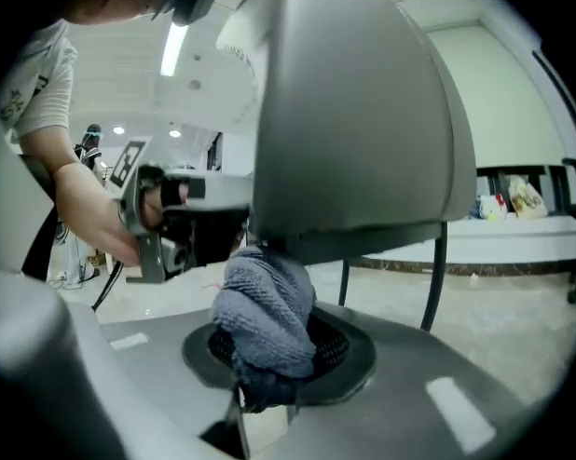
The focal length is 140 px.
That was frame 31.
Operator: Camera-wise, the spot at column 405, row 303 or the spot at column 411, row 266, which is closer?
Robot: the spot at column 405, row 303
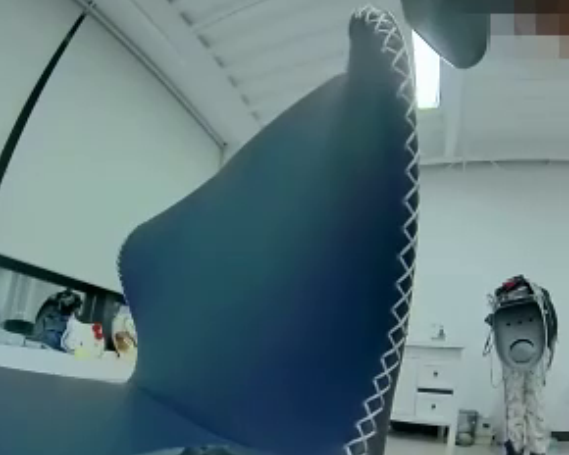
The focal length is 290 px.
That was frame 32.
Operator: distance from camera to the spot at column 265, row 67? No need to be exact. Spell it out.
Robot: two hundred seventy-three centimetres
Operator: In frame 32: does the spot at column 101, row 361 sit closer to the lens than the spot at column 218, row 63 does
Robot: yep
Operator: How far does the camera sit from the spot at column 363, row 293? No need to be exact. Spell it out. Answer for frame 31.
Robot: seventy-two centimetres
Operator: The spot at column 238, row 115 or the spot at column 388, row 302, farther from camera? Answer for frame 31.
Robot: the spot at column 238, row 115
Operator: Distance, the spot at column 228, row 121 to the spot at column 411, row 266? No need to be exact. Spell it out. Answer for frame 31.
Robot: four hundred thirteen centimetres
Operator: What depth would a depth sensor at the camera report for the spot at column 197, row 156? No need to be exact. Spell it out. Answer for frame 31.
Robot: six hundred eighty-seven centimetres
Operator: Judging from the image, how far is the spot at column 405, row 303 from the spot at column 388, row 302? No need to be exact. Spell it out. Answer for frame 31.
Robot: nine centimetres
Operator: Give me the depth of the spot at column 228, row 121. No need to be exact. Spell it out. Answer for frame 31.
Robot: two hundred sixty-nine centimetres
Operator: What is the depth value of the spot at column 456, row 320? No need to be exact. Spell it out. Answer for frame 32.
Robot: two hundred seventy-nine centimetres
